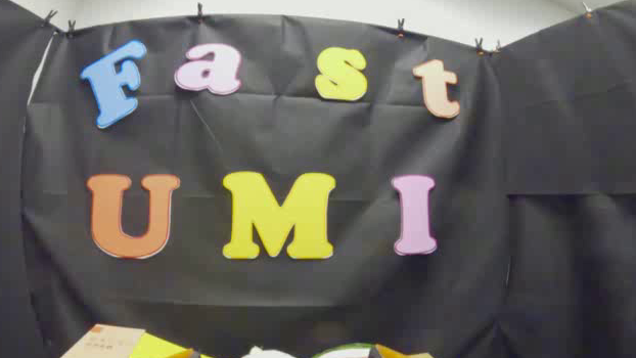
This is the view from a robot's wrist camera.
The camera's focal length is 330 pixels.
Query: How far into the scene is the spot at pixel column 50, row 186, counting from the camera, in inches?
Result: 32.9
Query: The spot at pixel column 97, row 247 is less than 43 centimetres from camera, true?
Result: no
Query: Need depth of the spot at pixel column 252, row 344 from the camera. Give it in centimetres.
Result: 89.6
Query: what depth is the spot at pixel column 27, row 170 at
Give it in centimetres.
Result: 80.8
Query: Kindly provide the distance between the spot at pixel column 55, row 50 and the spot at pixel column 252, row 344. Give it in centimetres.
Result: 148.5
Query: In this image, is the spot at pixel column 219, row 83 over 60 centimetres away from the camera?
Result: yes
